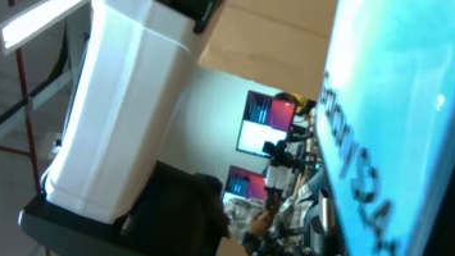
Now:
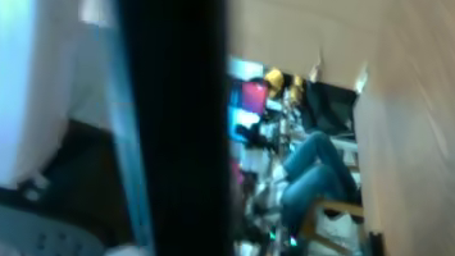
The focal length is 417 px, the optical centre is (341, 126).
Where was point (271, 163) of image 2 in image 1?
[295, 180]
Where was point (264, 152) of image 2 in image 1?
[289, 170]
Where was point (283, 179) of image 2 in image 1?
[308, 198]
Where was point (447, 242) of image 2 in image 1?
out of view
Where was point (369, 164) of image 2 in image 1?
hidden
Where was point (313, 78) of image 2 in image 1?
hidden
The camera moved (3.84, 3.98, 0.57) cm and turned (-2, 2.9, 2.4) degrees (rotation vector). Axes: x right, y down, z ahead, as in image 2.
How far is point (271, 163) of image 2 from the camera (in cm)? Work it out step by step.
Match in image 1: (295, 180)
Lens distortion: small
With the camera's turn undone = (295, 180) rotated by (2, -2.9, -2.4) degrees = (276, 168)
Parallax in x = 276 - 271 = 5 px, too small to triangulate
Depth ≈ 278.5 cm
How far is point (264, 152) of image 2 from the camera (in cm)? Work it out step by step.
Match in image 1: (289, 170)
Lens distortion: small
With the camera's turn undone = (289, 170) rotated by (2, -2.9, -2.4) degrees = (269, 158)
Parallax in y = 158 - 152 = 6 px, too small to triangulate
Depth ≈ 287.3 cm
